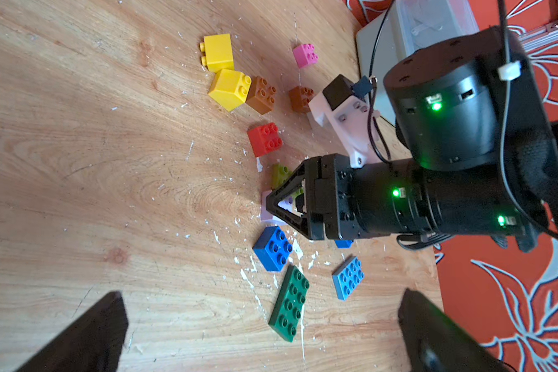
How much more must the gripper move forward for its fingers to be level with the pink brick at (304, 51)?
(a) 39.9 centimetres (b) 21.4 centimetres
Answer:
(a)
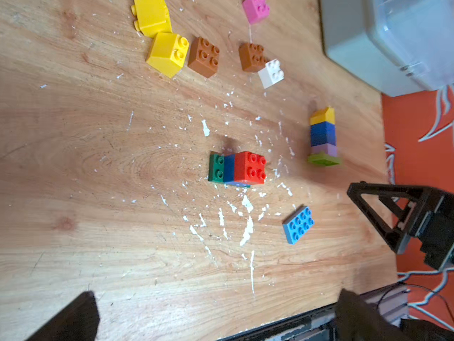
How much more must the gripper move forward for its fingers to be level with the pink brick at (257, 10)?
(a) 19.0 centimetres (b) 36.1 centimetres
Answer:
(b)
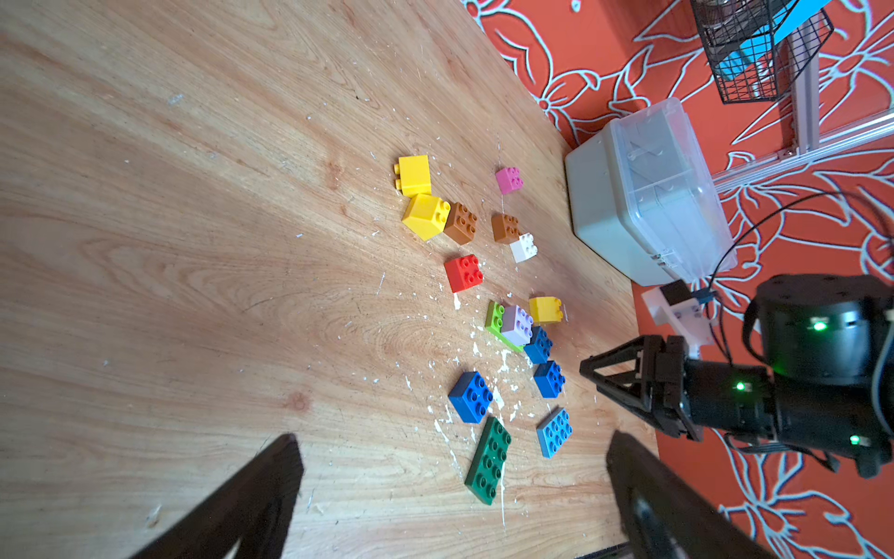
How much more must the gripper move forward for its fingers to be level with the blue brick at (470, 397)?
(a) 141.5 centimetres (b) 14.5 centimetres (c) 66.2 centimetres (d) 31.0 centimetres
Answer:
(b)
